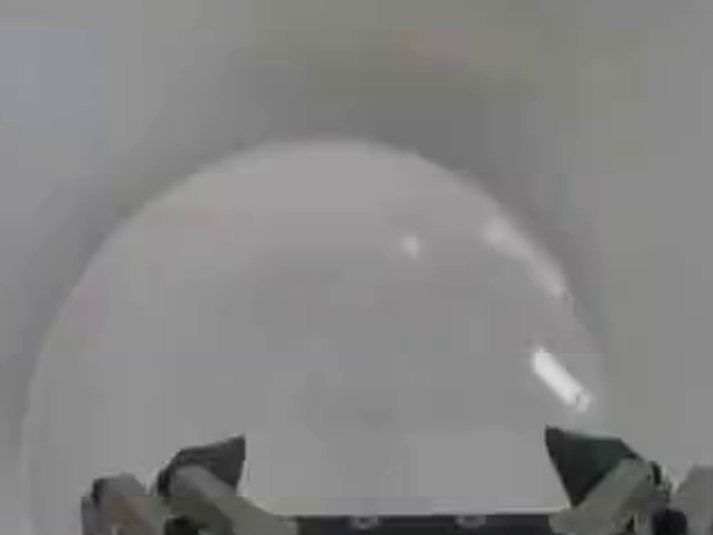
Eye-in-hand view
Question: Please report the distance between the lens and the surface at (237, 387). Use meters. No need to be exact. Tell me briefly.
Answer: Its depth is about 0.38 meters.

Question: Next, the distance between the surface at (423, 466) and the surface at (275, 37). Use meters. No need to be exact. Tell me briefly.
Answer: Close to 0.25 meters.

Question: Depth of the surface at (124, 385) from the viewer, in meters? No need to be exact. Tell me briefly.
Answer: That's 0.37 meters.

Question: How far does the camera sit from the surface at (439, 203), in meters? No need to be exact. Tell me briefly.
Answer: 0.41 meters.

Question: Which is the more distant of the surface at (657, 124) and the surface at (275, 37)? Tell me briefly.
Answer: The surface at (657, 124) is the farther one.

Question: Estimate the camera's range to the surface at (648, 106). Use meters. No need to be exact. Tell me briefly.
Answer: 0.48 meters.

Question: distance from the surface at (439, 203) to the surface at (124, 385), in meters? No need to be exact. Tell me briefly.
Answer: Around 0.19 meters, point to point.

